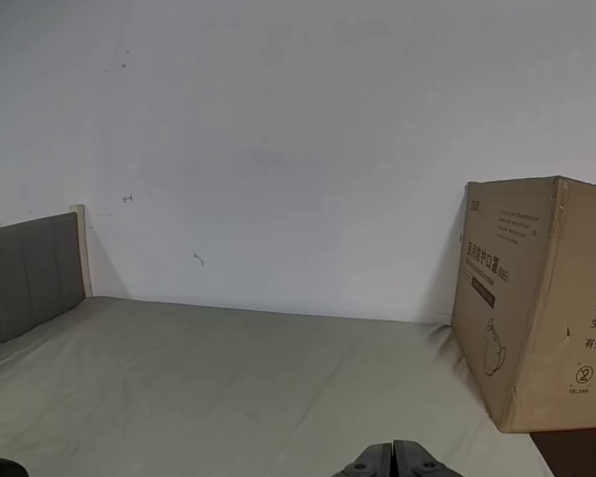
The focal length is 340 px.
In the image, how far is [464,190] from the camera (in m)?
1.025

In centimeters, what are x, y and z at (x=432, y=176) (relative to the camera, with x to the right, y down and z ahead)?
(42.6, -21.3, 104.6)

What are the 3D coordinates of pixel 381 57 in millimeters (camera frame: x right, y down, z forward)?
(235, -611, 1035)

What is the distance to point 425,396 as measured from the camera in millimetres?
651

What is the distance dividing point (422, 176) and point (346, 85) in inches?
15.66

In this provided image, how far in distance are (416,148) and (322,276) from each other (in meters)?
0.529

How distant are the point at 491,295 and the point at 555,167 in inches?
24.50

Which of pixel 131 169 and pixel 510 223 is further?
pixel 131 169

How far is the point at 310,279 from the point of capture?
118.5 cm

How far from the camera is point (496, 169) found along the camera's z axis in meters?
0.988

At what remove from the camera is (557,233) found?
438 mm

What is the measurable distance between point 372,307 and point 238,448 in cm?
74.2

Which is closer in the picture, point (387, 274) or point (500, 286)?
point (500, 286)

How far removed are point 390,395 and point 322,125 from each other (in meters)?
0.850

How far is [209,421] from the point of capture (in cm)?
59.5

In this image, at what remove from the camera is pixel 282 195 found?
117.2 cm

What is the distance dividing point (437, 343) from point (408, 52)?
0.956m

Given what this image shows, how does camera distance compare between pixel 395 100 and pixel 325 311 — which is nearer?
pixel 395 100

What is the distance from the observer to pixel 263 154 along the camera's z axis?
1170 mm

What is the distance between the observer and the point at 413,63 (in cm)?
101.2

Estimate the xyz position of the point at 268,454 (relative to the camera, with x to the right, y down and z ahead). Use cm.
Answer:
(-7.0, 35.4, 50.3)
